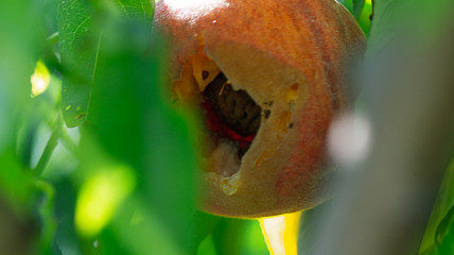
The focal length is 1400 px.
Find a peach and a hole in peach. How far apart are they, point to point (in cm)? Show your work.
Peach: at (259, 82), depth ≈ 38.6 cm
Hole in peach: at (220, 113), depth ≈ 40.6 cm
Gap across the image ≈ 1.3 cm
Depth gap = 40.6 - 38.6 = 2.0 cm
Total distance = sqrt(gap across the image^2 + depth gap^2) = sqrt(1.3^2 + 2.0^2) = 2.4 cm
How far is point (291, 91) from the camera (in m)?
0.39
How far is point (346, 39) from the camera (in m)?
0.40
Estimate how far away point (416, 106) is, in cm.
22.2
